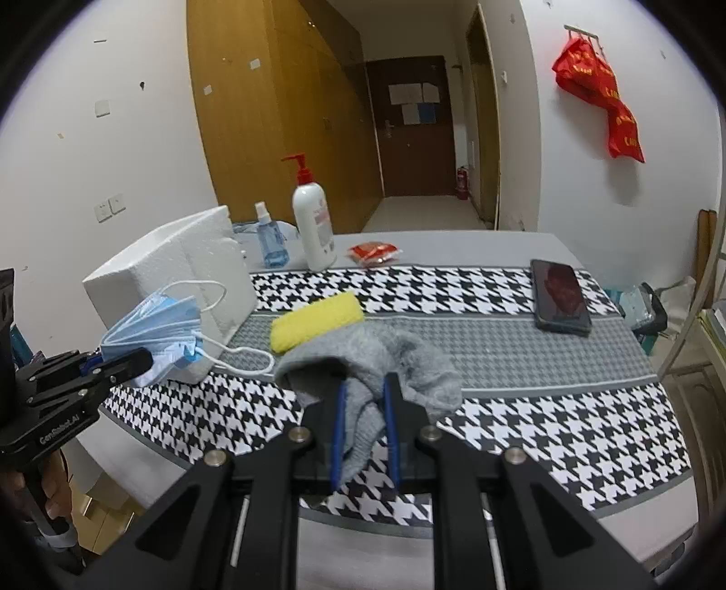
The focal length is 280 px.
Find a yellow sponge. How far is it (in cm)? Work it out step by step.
Location: (315, 319)
Edges: (270, 340), (359, 301)
Span in the image = sqrt((359 - 270)^2 + (340 - 301)^2) = 97 px
True span: about 11.4 cm
Depth = focal length * true span / span in the image = 280 * 11.4 / 97 = 32.9 cm
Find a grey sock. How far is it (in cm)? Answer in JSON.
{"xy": [381, 363], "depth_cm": 11.5}
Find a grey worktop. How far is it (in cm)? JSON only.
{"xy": [476, 245], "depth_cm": 46.6}
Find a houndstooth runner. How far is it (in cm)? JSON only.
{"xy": [567, 430], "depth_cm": 17.2}
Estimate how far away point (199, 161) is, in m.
1.315
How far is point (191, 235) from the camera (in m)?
0.264
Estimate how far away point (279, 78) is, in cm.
107.3
